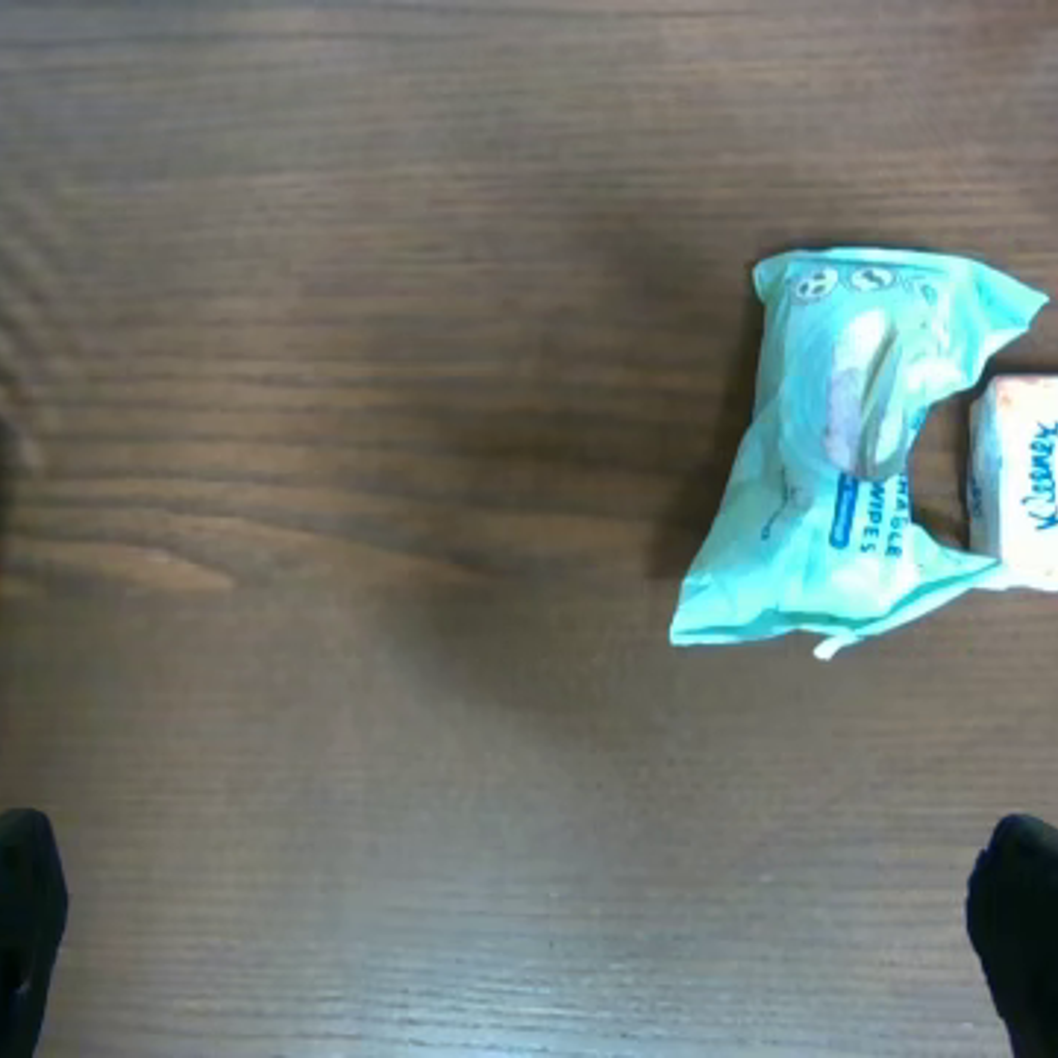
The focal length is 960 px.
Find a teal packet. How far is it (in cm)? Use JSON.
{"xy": [891, 321], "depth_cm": 24.2}
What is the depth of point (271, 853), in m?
0.261
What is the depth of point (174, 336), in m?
0.303
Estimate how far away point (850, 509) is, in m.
0.227
